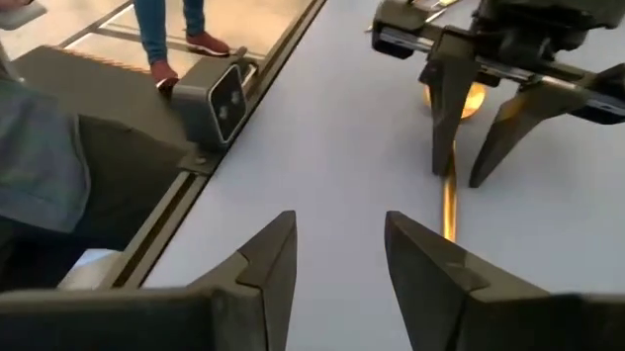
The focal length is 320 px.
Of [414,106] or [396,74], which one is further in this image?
[396,74]

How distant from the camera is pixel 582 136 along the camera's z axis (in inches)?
10.42

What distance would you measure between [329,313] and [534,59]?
7.67 inches

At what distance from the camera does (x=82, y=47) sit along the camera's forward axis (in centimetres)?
155.8

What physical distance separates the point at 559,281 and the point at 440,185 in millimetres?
86

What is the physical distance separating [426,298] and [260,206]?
149 mm

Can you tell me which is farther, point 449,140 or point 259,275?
point 449,140

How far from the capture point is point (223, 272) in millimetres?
64

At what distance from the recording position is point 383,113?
275 millimetres

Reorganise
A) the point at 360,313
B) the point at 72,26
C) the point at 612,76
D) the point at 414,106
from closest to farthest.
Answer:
the point at 360,313
the point at 612,76
the point at 414,106
the point at 72,26

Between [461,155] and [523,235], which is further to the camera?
[461,155]

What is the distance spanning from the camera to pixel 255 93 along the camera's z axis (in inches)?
11.07

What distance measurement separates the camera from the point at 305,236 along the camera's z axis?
0.198 m

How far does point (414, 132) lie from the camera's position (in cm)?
26.1

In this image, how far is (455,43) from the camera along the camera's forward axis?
20.5cm

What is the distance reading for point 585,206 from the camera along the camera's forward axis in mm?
220

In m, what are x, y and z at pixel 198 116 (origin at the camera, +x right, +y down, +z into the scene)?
(-0.071, -0.037, 0.199)

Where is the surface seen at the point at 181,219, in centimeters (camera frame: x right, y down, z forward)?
(-8.3, 2.7, 20.2)

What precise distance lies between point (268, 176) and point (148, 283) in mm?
98

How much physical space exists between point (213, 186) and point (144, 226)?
49 millimetres

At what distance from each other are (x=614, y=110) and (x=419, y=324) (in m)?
0.217

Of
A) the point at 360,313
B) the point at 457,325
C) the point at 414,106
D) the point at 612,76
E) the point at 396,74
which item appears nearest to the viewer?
the point at 457,325

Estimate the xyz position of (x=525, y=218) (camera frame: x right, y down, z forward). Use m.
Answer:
(0.141, 0.028, 0.212)
